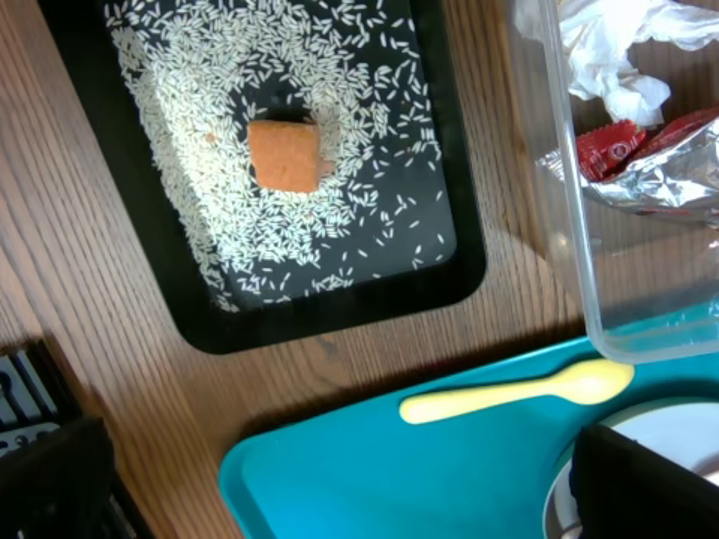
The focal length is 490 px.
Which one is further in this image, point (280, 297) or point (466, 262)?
point (280, 297)

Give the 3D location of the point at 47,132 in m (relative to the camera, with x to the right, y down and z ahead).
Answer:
(-0.191, -0.084, 0.290)

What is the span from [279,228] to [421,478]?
0.726 ft

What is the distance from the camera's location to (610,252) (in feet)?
1.023

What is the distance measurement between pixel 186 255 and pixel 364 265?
11.5 cm

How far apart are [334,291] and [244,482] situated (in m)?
0.182

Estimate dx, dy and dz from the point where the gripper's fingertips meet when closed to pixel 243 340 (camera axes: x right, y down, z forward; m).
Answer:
(-0.069, 0.011, 0.210)

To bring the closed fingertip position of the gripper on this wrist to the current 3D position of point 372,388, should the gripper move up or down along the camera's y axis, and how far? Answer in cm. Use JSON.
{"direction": "down", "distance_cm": 5.2}

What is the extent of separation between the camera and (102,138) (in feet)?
0.842

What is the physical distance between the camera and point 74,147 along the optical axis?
0.293 metres

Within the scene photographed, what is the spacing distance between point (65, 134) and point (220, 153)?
98mm

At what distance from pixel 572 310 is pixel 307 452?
8.54 inches

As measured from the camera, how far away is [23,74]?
27.8 cm

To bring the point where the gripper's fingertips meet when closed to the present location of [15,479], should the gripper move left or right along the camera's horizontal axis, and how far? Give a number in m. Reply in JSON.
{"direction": "left", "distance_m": 0.045}

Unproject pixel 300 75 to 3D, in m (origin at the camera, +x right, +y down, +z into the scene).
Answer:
(-0.033, -0.109, 0.273)

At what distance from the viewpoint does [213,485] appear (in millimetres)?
386

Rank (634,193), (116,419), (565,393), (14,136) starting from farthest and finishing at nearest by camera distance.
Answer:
(116,419) → (565,393) → (14,136) → (634,193)

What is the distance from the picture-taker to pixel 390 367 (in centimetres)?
34.4

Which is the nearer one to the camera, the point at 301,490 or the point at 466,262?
the point at 466,262

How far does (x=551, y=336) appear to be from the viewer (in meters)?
0.333

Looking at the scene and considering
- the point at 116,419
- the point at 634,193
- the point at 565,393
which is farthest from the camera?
the point at 116,419

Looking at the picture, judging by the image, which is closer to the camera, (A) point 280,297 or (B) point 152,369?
(A) point 280,297

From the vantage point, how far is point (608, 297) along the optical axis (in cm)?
32.3

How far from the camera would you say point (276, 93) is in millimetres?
276

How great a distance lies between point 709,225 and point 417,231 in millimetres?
180

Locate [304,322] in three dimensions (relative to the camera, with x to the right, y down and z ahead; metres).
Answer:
(-0.035, 0.034, 0.309)

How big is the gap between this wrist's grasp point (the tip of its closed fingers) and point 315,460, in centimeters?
29.9
